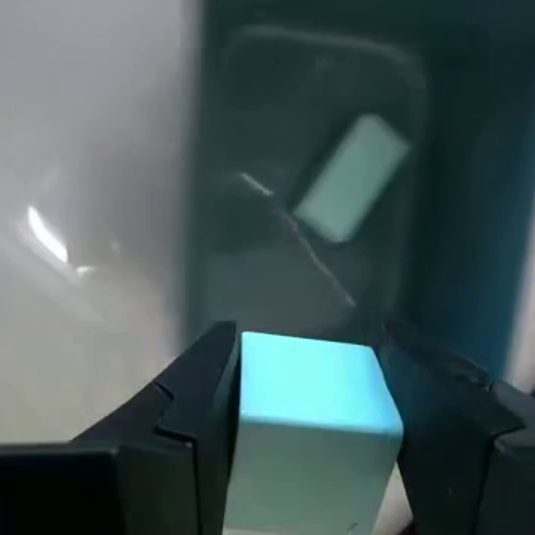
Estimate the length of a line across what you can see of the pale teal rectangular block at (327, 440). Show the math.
Real span: about 2.8 cm
Opposite edges: (237, 432), (399, 447)
Span in the image = sqrt((399 - 237)^2 + (447 - 432)^2) = 163 px
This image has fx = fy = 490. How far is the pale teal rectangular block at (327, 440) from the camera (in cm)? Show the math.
Depth = focal length * real span / span in the image = 490 * 2.8 / 163 = 8.4 cm
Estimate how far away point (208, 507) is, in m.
0.072
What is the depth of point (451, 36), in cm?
21.8
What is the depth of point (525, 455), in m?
0.055
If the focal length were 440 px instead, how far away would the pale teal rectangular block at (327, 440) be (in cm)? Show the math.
Depth = focal length * real span / span in the image = 440 * 2.8 / 163 = 7.6 cm
